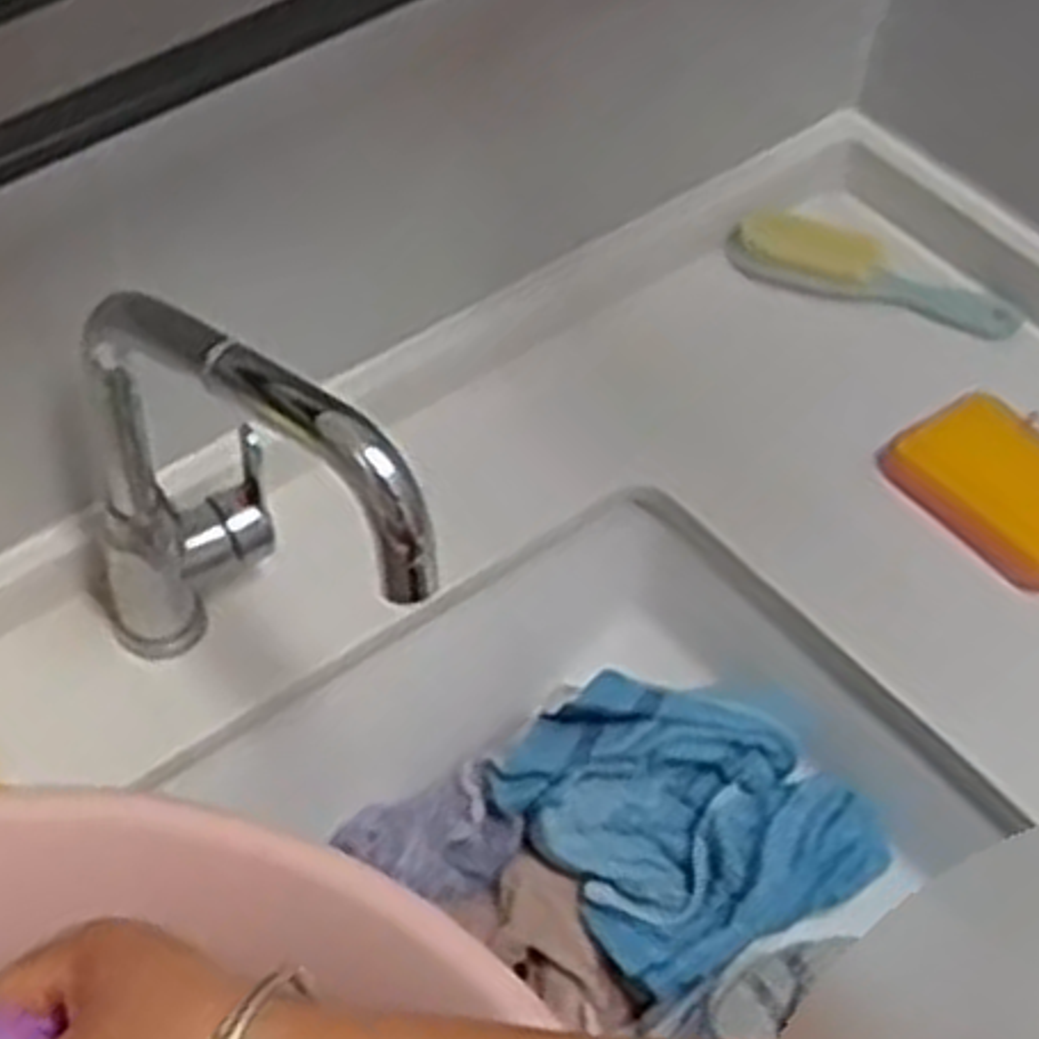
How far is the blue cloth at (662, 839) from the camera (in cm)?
83.8
